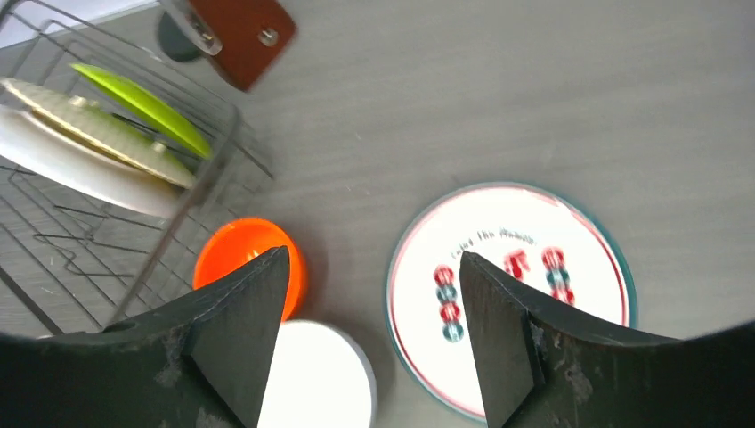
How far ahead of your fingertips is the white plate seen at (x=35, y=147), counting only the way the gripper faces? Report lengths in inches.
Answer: Still 5.9 in.
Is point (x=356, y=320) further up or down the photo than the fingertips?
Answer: In the photo, point (x=356, y=320) appears further down.
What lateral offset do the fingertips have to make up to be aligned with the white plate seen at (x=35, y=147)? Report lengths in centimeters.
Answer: From here, 26.9 cm left.
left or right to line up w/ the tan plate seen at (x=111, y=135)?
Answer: The tan plate seen at (x=111, y=135)? left.
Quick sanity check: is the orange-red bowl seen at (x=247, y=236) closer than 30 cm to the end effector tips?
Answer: Yep.
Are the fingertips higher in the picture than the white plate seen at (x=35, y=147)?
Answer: Nope.
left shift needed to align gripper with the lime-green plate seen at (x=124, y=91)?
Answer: Yep.
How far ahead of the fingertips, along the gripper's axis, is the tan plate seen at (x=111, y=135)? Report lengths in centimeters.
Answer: 18.5 cm in the pointing direction.
